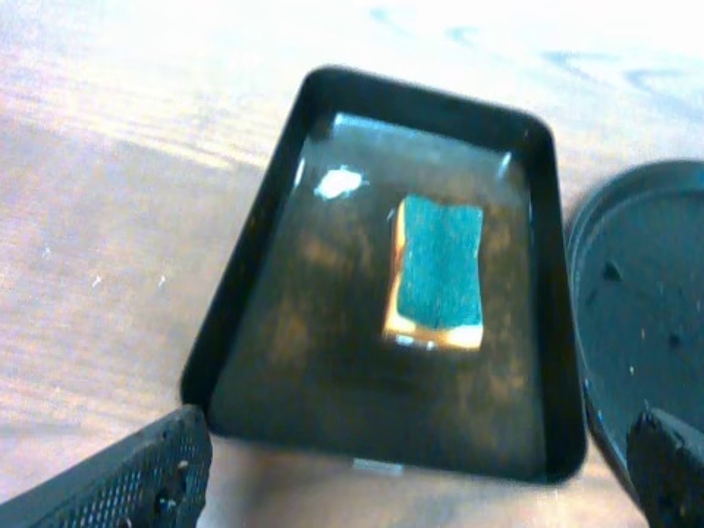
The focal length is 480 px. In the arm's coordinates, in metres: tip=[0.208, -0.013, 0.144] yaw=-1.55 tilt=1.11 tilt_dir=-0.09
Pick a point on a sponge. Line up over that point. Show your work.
Sponge: at (434, 302)
Where the gripper would land: below the picture
Error right in the picture ≈ 0.035 m
Error up in the picture ≈ 0.109 m
Picture right, in the arm's axes = (cos(yaw), sin(yaw)) = (cos(-1.55), sin(-1.55)) = (0.021, -1.000)
Picture up, in the arm's axes = (-sin(yaw), cos(yaw)) = (1.000, 0.021)
Move = error right · picture right + error up · picture up = 0.035 · (0.021, -1.000) + 0.109 · (1.000, 0.021) = (0.110, -0.033) m
Goal = tip + move = (0.208, -0.013) + (0.110, -0.033) = (0.318, -0.046) m
Distance to move = √(0.110² + (-0.033)²) = 0.115 m
Already lined up (within 0.02 m)? 0.115 ≥ 0.02, so no
